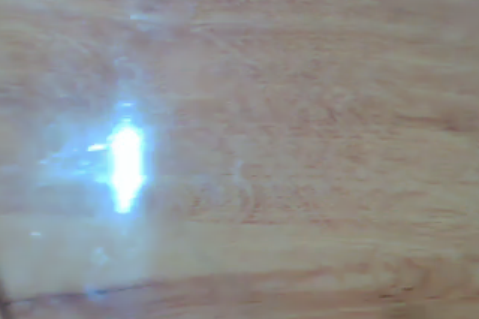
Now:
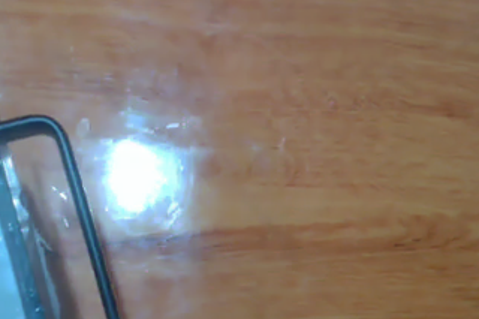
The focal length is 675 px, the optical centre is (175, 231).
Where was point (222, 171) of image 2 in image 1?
[159, 205]
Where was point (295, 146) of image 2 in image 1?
[254, 171]
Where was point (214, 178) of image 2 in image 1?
[150, 215]
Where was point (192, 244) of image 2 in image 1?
[121, 300]
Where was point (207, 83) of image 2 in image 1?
[140, 91]
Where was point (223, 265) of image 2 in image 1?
out of view
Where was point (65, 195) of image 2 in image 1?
out of view
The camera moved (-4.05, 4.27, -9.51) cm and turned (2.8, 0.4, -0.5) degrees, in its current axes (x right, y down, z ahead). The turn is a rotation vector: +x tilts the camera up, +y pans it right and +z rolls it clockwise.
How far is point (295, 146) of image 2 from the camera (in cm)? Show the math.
Match in image 1: (254, 171)
Lens distortion: small
Corrected for the turn = (254, 171) rotated by (-2.8, -0.4, 0.5) degrees = (249, 205)
Shift in y = 205 − 146 = 59 px
Pixels from centre = 205 − 231 = -26 px
Depth = (focal length × move down − pixels from centre × move ahead) / shift = (675 × 4.27 − (-26) × (-9.51)) / 59 = (2882.25 − 247.26) / 59 = 2634.99 / 59 = 44.7 cm
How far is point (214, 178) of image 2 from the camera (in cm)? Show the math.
Match in image 1: (150, 215)
Lens distortion: small
Corrected for the turn = (150, 215) rotated by (-2.8, -0.4, 0.5) degrees = (145, 248)
Shift in y = 248 − 178 = 70 px
Pixels from centre = 248 − 231 = 17 px
Depth = (focal length × move down − pixels from centre × move ahead) / shift = (675 × 4.27 − 17 × (-9.51)) / 70 = (2882.25 − (-161.67)) / 70 = 3043.92 / 70 = 43.5 cm
